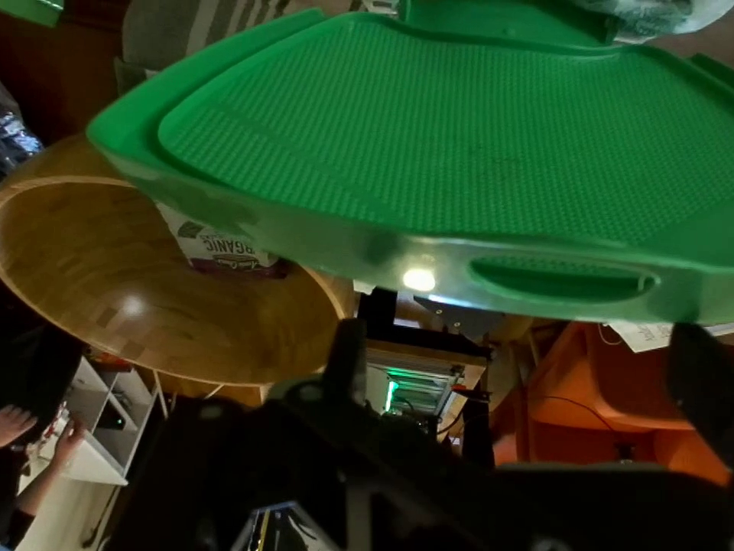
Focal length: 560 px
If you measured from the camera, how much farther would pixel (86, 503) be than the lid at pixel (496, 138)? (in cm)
Something like 304.8 cm.
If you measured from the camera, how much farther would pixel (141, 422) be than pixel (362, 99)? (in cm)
Something like 279.8 cm.
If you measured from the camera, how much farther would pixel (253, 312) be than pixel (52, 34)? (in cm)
Something like 14.1 cm.
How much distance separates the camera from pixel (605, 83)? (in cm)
Maybe 26.3 cm.
